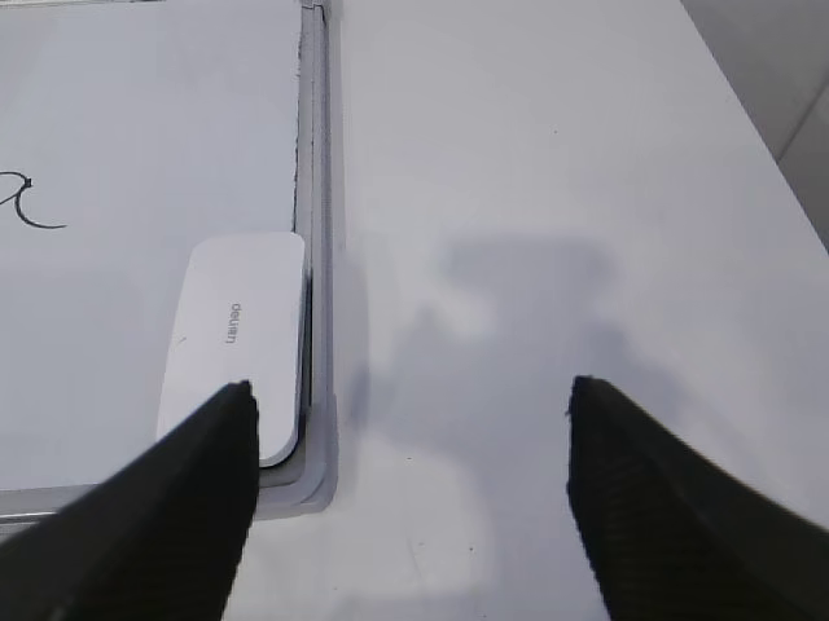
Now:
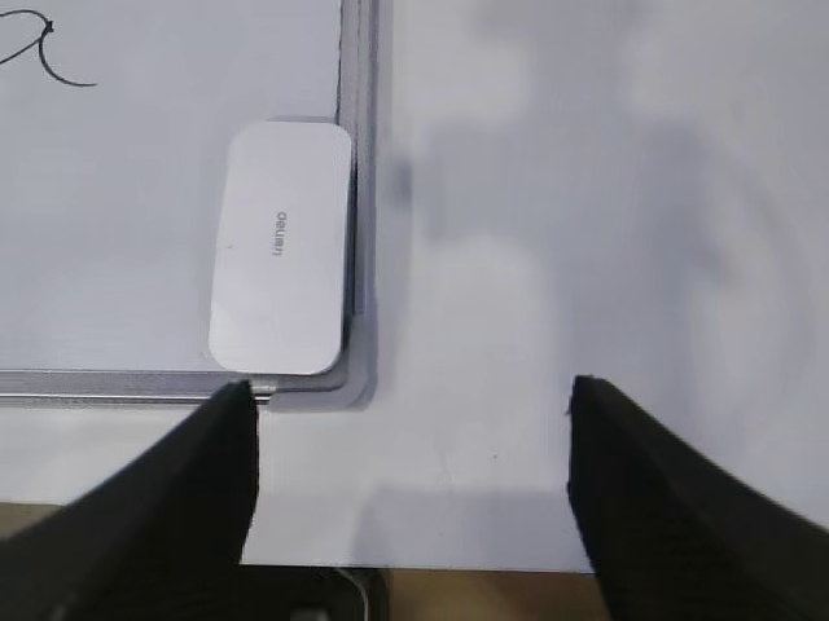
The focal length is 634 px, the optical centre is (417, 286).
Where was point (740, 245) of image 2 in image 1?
[687, 318]
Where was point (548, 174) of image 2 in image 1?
[495, 270]
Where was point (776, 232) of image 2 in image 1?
[718, 304]
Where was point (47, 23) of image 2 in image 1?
[26, 181]
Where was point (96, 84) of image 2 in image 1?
[66, 225]
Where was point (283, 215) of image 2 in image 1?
[237, 306]
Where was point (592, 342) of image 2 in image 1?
[559, 419]
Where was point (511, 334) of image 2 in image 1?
[475, 417]
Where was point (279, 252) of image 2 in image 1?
[232, 340]
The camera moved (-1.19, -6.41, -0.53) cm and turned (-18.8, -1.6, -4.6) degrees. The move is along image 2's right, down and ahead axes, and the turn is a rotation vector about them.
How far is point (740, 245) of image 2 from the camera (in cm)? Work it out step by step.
Match in image 1: (687, 318)
Lens distortion: small
Without the rotation = (687, 318) rotated by (18.8, 1.6, 4.6) degrees = (723, 128)
Disparity in y = 128 - 245 = -117 px
Pixels from centre = 128 - 286 = -158 px
Depth = (focal length · move down - pixels from centre · move ahead) / disparity = (634 · (-6.41) - (-158) · (-0.53)) / (-117) = (-4063.94 - 83.74) / (-117) = -4147.68 / (-117) = 35.5 cm
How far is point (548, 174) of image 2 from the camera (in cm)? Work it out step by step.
Match in image 1: (495, 270)
Lens distortion: small
Without the rotation = (495, 270) rotated by (18.8, 1.6, 4.6) degrees = (529, 60)
Disparity in y = 60 - 174 = -114 px
Pixels from centre = 60 - 286 = -226 px
Depth = (focal length · move down - pixels from centre · move ahead) / disparity = (634 · (-6.41) - (-226) · (-0.53)) / (-114) = (-4063.94 - 119.78) / (-114) = -4183.72 / (-114) = 36.7 cm
